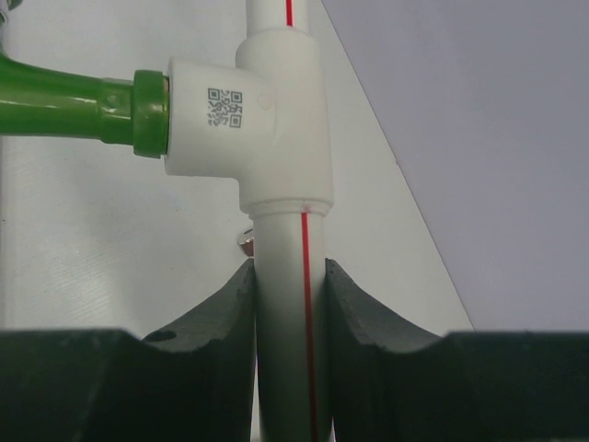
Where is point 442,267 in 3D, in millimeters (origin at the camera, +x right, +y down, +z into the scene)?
(282, 80, 687)

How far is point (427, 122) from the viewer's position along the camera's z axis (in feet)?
1.939

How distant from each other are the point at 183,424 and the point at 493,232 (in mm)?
624

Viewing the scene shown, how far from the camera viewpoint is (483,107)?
1.667 feet

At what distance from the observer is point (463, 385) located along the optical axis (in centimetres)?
3.2

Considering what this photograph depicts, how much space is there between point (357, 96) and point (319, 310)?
606 mm

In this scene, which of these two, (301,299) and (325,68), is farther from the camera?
(325,68)

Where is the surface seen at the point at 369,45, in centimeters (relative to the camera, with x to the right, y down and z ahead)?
(12.8, -31.2, 61.7)

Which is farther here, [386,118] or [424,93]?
[386,118]

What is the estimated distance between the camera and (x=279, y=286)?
0.116 meters

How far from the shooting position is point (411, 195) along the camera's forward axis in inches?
26.71

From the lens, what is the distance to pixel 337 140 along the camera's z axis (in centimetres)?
61.7

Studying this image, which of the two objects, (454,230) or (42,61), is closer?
(42,61)

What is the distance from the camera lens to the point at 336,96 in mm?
630

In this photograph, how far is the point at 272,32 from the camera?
0.398ft

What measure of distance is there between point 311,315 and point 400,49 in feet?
1.901

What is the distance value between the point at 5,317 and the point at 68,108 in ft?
1.322

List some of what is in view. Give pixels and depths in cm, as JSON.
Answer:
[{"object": "white pipe", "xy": [276, 322], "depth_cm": 11.5}, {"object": "green faucet", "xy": [74, 97], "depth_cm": 9.6}]
